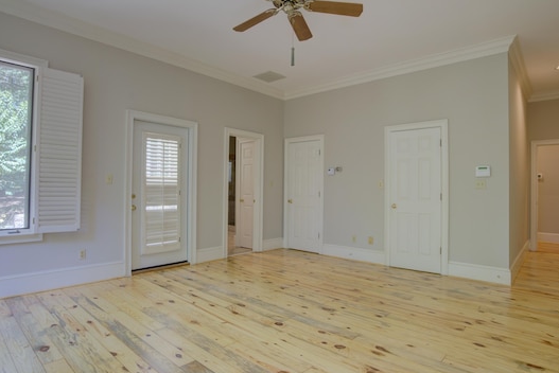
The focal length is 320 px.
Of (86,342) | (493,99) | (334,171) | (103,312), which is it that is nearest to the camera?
(86,342)

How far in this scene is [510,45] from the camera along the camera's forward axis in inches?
164

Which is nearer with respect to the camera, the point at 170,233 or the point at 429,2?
the point at 429,2

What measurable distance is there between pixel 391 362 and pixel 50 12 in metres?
4.76

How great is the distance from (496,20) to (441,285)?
3192 mm

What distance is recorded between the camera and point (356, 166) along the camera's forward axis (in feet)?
18.2

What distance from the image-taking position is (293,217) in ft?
21.0

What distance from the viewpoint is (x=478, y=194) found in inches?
174

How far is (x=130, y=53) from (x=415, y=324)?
4.59 m

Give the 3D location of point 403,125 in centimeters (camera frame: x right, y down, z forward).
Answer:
(190, -94, 502)

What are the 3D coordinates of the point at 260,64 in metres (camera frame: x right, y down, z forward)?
(-0.31, -1.91, 5.01)

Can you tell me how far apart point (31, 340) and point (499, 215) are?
16.9 feet

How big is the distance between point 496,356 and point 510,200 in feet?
8.45

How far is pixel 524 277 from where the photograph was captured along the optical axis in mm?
4610

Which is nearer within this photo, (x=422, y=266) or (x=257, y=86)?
(x=422, y=266)

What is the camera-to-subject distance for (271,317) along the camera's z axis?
3.00 m

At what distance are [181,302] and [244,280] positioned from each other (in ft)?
3.33

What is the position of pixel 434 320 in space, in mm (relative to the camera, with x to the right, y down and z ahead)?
(1420, 1236, 3026)

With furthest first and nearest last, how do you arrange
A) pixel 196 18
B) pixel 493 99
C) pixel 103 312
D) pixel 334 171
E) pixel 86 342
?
pixel 334 171 > pixel 493 99 > pixel 196 18 > pixel 103 312 > pixel 86 342

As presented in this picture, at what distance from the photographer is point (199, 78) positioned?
16.6ft

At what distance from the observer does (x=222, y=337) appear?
2584mm

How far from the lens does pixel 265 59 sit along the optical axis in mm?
4839
